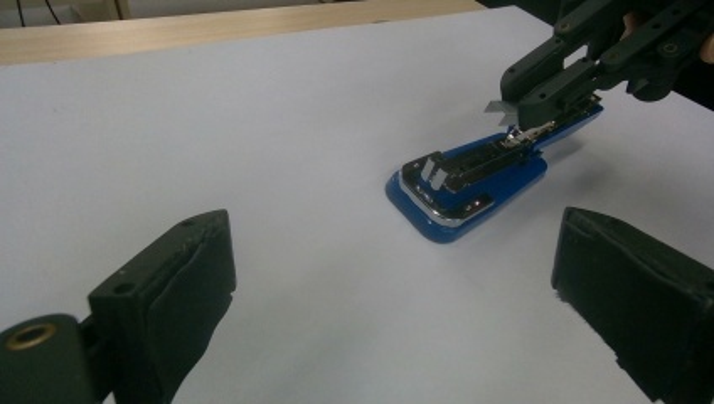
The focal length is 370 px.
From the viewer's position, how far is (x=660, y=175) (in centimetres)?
32.4

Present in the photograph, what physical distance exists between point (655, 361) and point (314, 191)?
0.597ft

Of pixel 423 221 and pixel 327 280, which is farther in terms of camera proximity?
pixel 423 221

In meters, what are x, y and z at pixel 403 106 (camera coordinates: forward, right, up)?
(0.310, 0.041, 0.080)

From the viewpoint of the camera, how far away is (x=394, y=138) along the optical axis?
0.278m

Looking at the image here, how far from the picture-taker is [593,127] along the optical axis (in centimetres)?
36.0

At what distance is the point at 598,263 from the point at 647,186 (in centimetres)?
30.6

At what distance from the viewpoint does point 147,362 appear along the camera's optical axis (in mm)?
61

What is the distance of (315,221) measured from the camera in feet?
0.688

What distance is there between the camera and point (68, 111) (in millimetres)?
226

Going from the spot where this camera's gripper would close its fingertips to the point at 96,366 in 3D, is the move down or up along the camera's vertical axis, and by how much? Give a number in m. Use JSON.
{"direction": "down", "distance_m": 0.019}

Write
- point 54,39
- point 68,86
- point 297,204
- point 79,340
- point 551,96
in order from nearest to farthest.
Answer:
1. point 79,340
2. point 551,96
3. point 297,204
4. point 68,86
5. point 54,39

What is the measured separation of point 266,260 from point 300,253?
1.8 centimetres

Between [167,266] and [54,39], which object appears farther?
[54,39]

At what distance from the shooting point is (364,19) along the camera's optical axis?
1.539ft

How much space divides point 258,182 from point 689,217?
334mm

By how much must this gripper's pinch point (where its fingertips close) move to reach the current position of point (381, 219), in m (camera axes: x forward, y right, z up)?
(0.108, 0.005, -0.004)

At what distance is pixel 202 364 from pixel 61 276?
76 mm

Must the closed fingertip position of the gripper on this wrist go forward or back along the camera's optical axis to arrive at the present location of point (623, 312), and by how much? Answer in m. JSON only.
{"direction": "back", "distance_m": 0.041}

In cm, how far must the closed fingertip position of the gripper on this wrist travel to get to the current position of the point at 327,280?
8.4

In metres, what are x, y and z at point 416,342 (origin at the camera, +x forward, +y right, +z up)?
(0.173, 0.029, -0.067)

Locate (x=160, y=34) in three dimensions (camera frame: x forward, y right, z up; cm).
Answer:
(34.5, -18.5, 15.9)

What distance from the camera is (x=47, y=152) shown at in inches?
7.95

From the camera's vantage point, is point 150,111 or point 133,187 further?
point 150,111

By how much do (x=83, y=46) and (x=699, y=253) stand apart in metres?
0.511

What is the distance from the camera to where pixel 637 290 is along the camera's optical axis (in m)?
0.067

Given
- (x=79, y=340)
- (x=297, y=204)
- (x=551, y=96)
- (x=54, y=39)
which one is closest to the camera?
(x=79, y=340)
